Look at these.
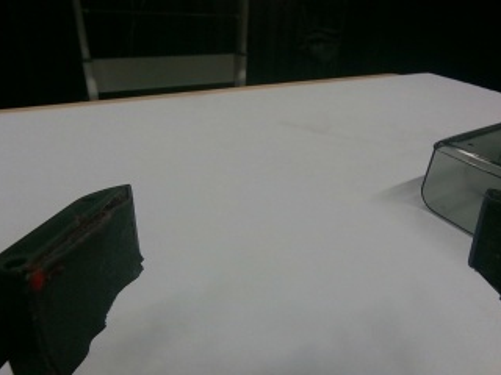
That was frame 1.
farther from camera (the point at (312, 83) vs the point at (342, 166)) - The point at (312, 83)
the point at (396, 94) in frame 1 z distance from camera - 0.509 m
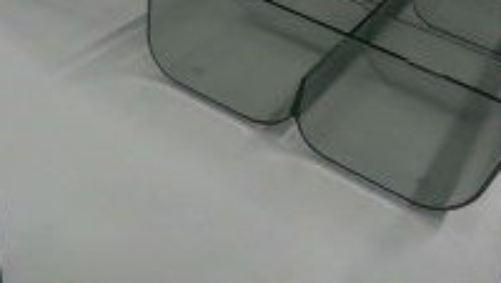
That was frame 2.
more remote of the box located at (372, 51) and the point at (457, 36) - The point at (457, 36)
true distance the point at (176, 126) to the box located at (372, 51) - 0.068 m
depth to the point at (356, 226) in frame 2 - 0.163 m
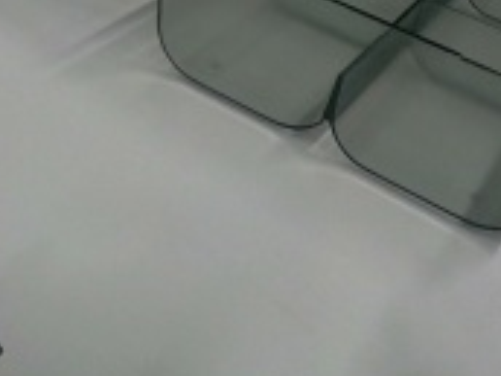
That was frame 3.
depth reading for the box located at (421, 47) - 0.149 m
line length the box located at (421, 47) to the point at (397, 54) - 0.006 m
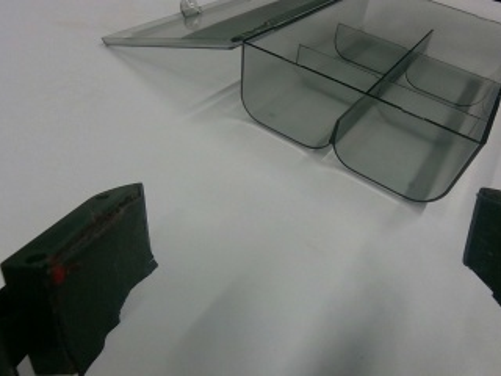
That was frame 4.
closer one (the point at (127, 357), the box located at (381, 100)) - The point at (127, 357)
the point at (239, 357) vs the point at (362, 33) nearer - The point at (239, 357)
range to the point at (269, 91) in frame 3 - 0.183 m
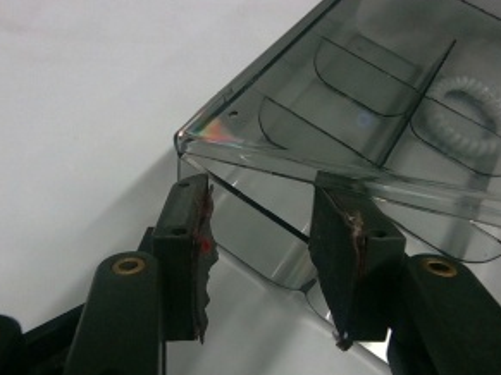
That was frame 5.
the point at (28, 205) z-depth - 0.149 m
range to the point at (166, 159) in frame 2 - 0.170 m
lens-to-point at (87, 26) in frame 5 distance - 0.213 m
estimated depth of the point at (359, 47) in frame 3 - 0.158 m
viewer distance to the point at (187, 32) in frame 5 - 0.226 m
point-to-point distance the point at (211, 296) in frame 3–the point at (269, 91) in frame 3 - 0.067 m
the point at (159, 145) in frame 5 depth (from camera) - 0.178 m
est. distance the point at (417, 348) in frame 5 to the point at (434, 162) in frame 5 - 0.159 m
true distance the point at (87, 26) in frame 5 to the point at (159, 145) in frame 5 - 0.096 m
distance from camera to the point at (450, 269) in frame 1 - 0.185 m
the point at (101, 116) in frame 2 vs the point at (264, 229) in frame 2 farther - The point at (101, 116) in frame 2
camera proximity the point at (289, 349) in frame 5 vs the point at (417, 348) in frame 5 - The point at (417, 348) in frame 5
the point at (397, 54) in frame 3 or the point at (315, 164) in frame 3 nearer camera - The point at (397, 54) in frame 3
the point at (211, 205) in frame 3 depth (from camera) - 0.163 m
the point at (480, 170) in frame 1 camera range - 0.196 m
